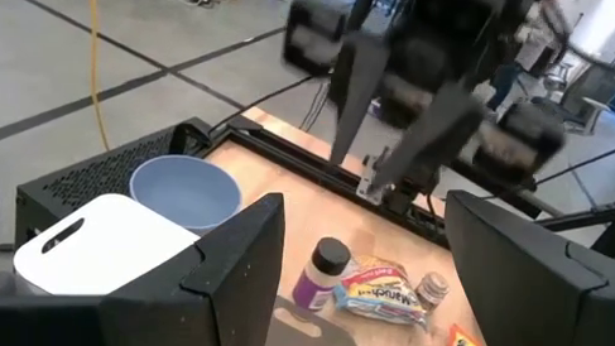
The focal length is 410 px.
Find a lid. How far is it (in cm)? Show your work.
Pixel: (330, 255)
Edges: (315, 248), (346, 264)
Apparent span = sqrt((346 - 315)^2 + (264 - 248)^2) = 35 px
Physical span: about 4.3 cm
Depth = focal length * physical span / apparent span = 410 * 4.3 / 35 = 50.4 cm
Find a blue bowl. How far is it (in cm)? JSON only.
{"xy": [182, 186], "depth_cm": 60.3}
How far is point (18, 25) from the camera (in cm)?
253.2
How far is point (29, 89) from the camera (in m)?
2.072
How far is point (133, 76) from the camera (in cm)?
257.0
